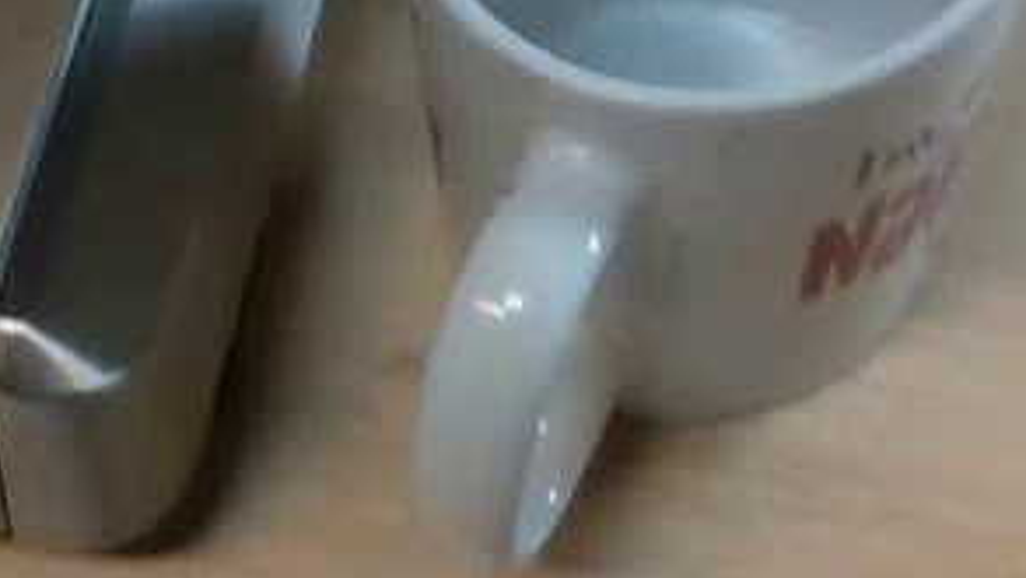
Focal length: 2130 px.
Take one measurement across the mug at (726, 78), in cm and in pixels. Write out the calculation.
Actual span ≈ 7.2 cm
Edges: (425, 89), (989, 69)
Span in the image = √((989 - 425)² + (89 - 69)²) = 564 px
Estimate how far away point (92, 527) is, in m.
0.323
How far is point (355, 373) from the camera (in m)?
0.352
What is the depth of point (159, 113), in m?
0.312
